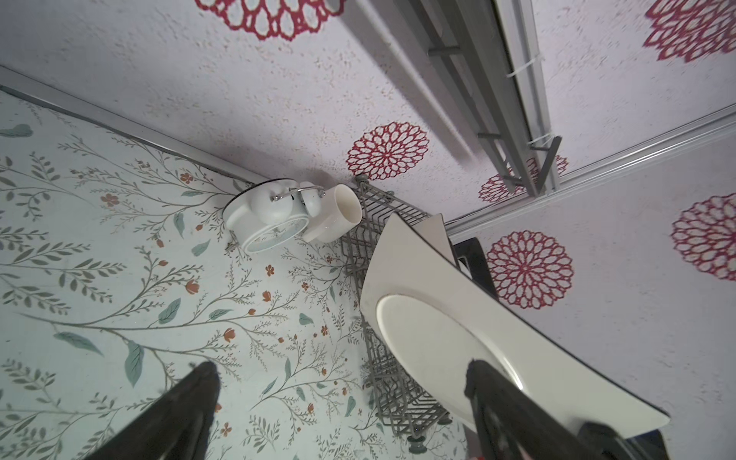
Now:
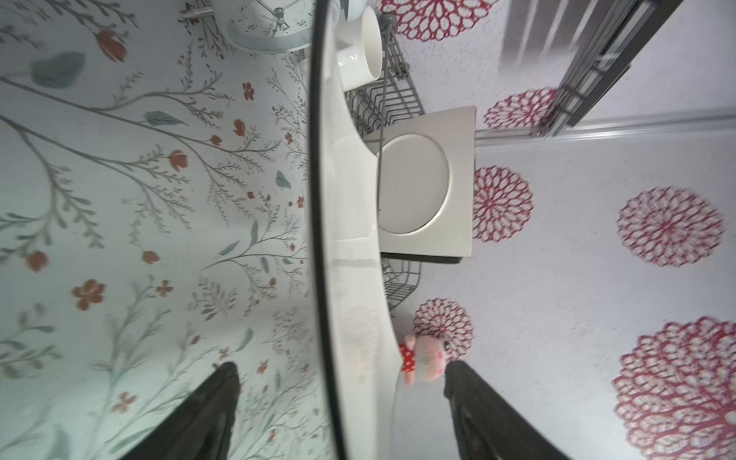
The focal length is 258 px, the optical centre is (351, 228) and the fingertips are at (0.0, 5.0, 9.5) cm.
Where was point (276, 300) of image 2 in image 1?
[317, 425]
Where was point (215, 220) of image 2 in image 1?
[257, 368]
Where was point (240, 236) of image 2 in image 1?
[277, 374]
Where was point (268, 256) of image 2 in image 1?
[303, 385]
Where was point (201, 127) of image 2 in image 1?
[241, 307]
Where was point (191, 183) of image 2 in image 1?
[238, 346]
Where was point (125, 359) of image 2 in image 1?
out of view
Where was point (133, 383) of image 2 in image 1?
out of view
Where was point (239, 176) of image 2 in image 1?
[270, 329]
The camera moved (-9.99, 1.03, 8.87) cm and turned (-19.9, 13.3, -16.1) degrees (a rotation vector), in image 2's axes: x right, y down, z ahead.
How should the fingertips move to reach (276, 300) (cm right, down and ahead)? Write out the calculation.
Match in image 1: (317, 425)
Lens distortion: small
Without the rotation = (317, 425) rotated by (19.9, -13.3, 16.1) degrees = (227, 296)
Disparity in x = 227 - 276 = -49 px
Pixels from centre = 227 - 351 = -124 px
Depth = (focal length × move right - pixels from centre × move ahead) / disparity = (258 × (-9.99) - (-124) × 8.87) / (-49) = (-2577.42 - (-1099.88)) / (-49) = -1477.54 / (-49) = 30.2 cm
Right of the camera ≈ -8.7 cm
Down from the camera ≈ 8.0 cm
Offset = (right, down, depth) - fingertips = (-8.7, 8.0, 30.2) - (0.0, 5.0, 9.5) = (-8.7, 3.0, 20.7) cm
Would the fingertips close on that exact spot? no
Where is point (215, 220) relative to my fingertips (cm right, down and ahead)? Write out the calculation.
Match in image 1: (257, 368)
Lens distortion: small
Without the rotation = (257, 368) rotated by (19.9, -13.3, 16.1) degrees = (171, 239)
Disparity in x = 171 - 215 = -44 px
Pixels from centre = 171 - 351 = -180 px
Depth = (focal length × move right - pixels from centre × move ahead) / disparity = (258 × (-9.99) - (-180) × 8.87) / (-44) = (-2577.42 - (-1596.6)) / (-44) = -980.82 / (-44) = 22.3 cm
Right of the camera = (x - centre x) × depth / focal length = (215 - 351) × 22.3 / 258 = -11.8 cm
Down from the camera = (y - centre y) × depth / focal length = (220 - 228) × 22.3 / 258 = -0.7 cm
Offset = (right, down, depth) - fingertips = (-11.8, -0.7, 22.3) - (0.0, 5.0, 9.5) = (-11.8, -5.7, 12.8) cm
Would the fingertips close on that exact spot? no
